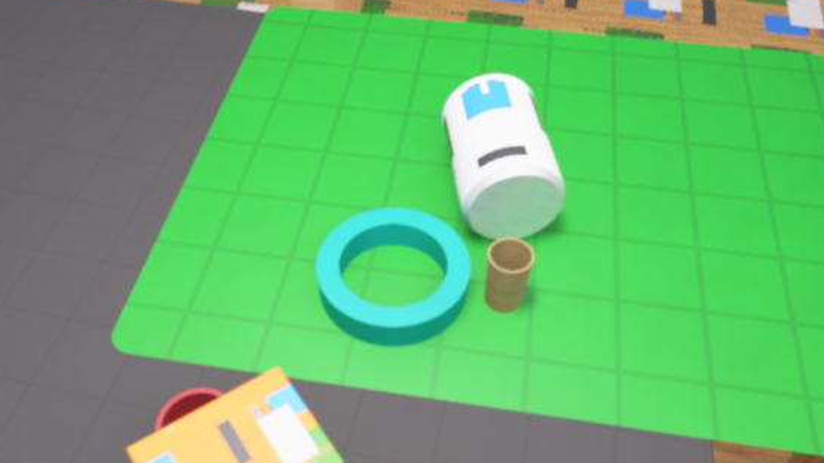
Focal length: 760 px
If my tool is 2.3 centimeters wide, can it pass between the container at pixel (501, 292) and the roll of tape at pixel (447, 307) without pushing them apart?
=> No
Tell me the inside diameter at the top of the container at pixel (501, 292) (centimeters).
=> 2.8 centimeters
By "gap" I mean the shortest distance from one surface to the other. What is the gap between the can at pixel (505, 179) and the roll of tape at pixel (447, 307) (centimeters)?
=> 1.2 centimeters
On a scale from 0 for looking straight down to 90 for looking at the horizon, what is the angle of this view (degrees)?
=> 42°
